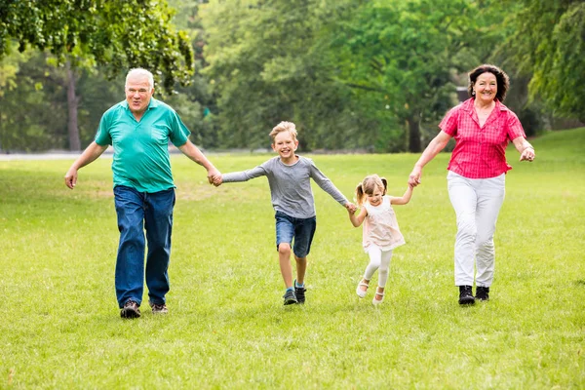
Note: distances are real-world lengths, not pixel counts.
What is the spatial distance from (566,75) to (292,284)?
3783 cm

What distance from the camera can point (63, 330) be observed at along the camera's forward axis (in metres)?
12.0

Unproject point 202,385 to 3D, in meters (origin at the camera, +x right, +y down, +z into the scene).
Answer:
(-0.56, 1.18, 8.91)

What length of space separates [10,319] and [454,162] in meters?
4.30

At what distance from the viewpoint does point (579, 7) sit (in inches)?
1920

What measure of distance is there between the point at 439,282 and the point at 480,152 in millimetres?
2617

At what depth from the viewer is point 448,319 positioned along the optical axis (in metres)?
11.9

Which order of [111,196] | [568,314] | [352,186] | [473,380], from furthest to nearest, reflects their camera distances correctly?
[352,186] → [111,196] → [568,314] → [473,380]

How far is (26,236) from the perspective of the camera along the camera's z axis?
23505 mm

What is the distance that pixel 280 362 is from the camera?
971cm

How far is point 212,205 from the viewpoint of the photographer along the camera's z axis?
113ft

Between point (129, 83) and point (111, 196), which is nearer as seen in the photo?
point (129, 83)

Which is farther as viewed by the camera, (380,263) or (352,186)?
(352,186)

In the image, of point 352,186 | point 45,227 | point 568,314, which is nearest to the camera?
point 568,314

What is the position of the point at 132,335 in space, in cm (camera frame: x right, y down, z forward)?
(-126, 111, 1132)

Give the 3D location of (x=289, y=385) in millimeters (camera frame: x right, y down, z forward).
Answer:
(-21, 1167, 8808)

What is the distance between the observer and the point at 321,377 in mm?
9036

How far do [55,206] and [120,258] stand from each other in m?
19.8

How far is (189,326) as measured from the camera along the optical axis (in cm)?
1194

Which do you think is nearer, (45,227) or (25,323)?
(25,323)

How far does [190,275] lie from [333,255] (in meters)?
3.11

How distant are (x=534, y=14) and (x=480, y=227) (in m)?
42.2

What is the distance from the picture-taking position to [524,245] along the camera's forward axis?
67.8 feet
